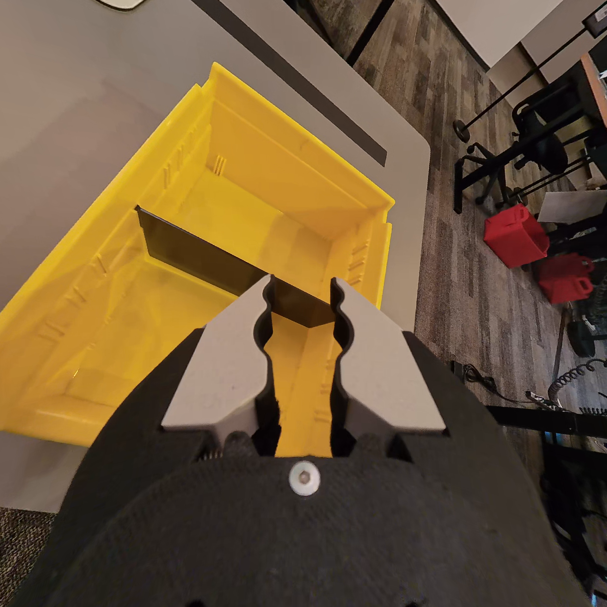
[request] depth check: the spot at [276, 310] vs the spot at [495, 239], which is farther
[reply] The spot at [495, 239].
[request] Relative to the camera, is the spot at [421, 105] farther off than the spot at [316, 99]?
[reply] Yes.
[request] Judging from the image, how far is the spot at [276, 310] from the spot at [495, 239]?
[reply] 250 centimetres.
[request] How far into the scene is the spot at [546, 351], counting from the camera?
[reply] 225 centimetres.
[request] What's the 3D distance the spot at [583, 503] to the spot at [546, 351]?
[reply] 110 centimetres.
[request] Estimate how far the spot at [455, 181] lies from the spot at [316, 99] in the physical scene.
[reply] 231 centimetres.
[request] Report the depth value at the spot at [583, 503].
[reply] 182 centimetres.
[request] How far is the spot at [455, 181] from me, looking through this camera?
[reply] 221 centimetres.
